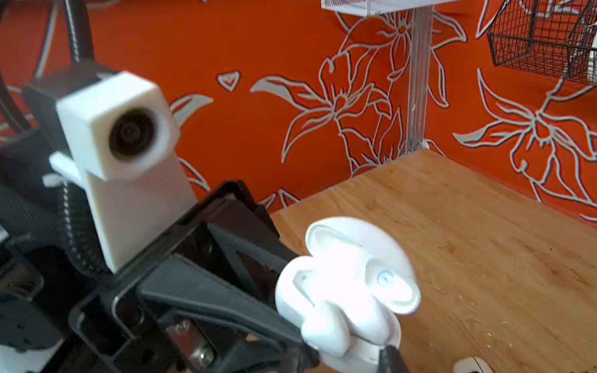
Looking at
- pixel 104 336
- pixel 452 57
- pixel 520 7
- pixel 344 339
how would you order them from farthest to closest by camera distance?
1. pixel 452 57
2. pixel 520 7
3. pixel 104 336
4. pixel 344 339

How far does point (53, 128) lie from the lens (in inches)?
5.97

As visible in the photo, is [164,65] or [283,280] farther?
[164,65]

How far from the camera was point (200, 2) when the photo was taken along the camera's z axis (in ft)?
1.879

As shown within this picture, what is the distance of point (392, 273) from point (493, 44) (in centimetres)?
54.7

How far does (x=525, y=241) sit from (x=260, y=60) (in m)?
0.576

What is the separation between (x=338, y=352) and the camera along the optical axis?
12.1cm

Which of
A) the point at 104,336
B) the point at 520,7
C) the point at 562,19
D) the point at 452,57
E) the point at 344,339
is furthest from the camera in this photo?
the point at 452,57

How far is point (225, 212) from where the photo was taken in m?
0.185

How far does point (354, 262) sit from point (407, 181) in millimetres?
693

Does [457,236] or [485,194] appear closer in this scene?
[457,236]

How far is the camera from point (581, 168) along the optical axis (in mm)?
594

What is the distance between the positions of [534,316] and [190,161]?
612 millimetres

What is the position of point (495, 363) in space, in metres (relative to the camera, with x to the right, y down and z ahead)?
(0.251, 0.209, 0.419)

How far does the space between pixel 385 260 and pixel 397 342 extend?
0.026 meters

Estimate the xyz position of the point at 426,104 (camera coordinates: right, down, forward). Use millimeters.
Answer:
(348, -209, 888)

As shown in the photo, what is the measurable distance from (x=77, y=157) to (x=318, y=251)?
99 millimetres

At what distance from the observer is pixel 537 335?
0.438 meters

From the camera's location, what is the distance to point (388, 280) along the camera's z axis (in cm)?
12.6

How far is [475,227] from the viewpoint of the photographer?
62.2 centimetres

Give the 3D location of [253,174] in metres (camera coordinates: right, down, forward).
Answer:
(-0.089, -0.025, 0.750)

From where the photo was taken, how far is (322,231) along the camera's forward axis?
136 millimetres

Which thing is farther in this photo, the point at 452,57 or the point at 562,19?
the point at 452,57
